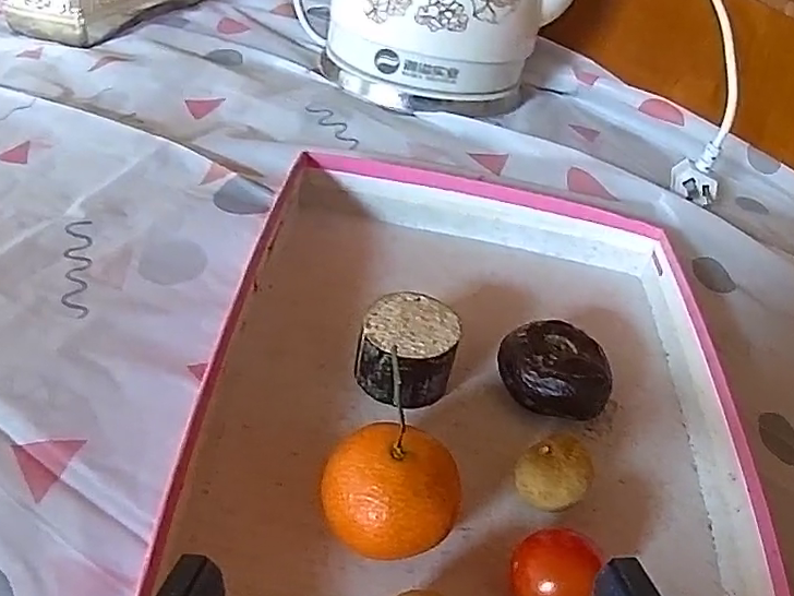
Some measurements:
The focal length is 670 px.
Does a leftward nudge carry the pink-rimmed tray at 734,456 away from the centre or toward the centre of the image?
Toward the centre.
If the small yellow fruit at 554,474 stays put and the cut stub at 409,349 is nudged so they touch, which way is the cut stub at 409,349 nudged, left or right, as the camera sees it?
Right.
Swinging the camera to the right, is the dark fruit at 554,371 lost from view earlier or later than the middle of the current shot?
Later.
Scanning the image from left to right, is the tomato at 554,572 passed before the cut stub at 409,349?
No.
